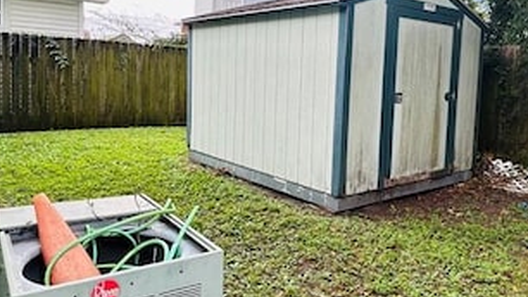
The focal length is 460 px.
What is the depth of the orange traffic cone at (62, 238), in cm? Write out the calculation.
Opposite edges: (42, 193), (64, 284)
Real size ≈ 37.5 cm
Size in the image = sqrt((64 - 42)^2 + (284 - 193)^2) = 94 px
Distance from the camera = focal length * real size / size in the image = 460 * 37.5 / 94 = 183.5 cm
